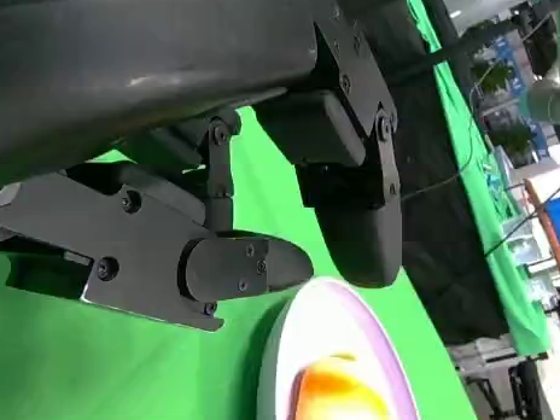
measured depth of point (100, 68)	6.1 cm
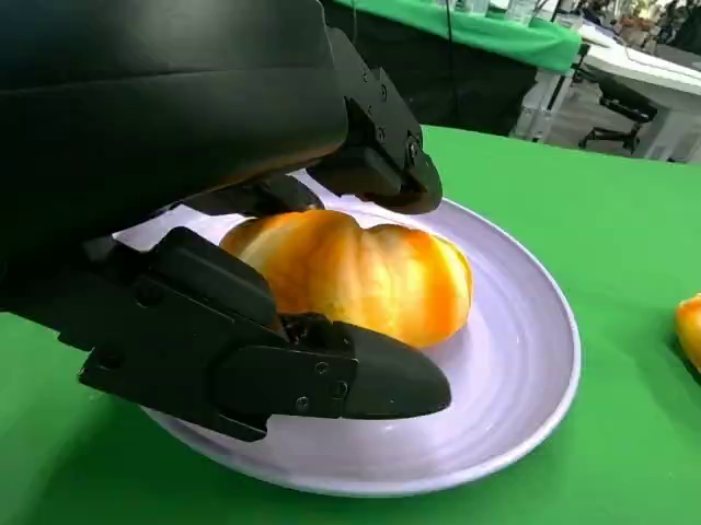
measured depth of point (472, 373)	17.7 cm
